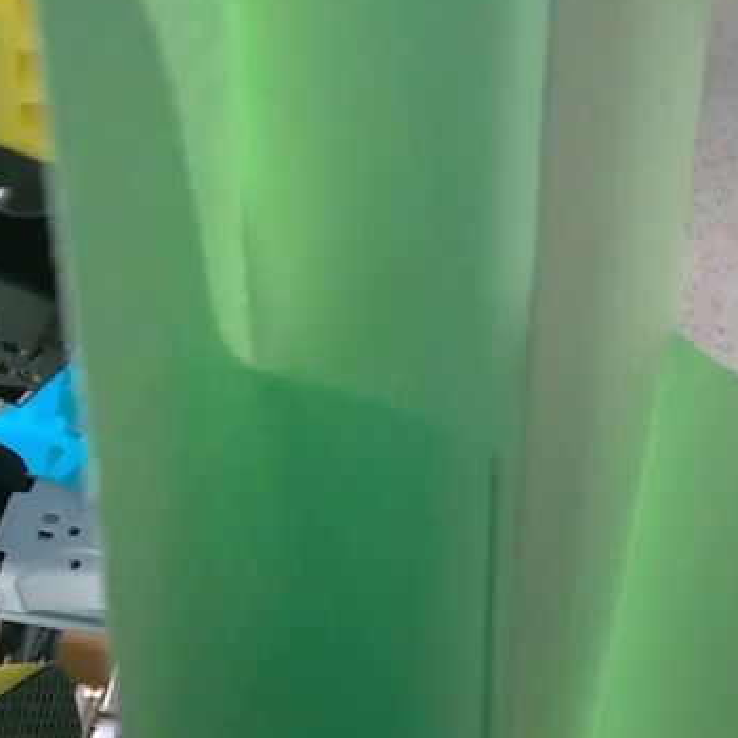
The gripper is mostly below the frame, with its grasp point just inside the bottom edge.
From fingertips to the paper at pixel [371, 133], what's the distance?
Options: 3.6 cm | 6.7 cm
6.7 cm

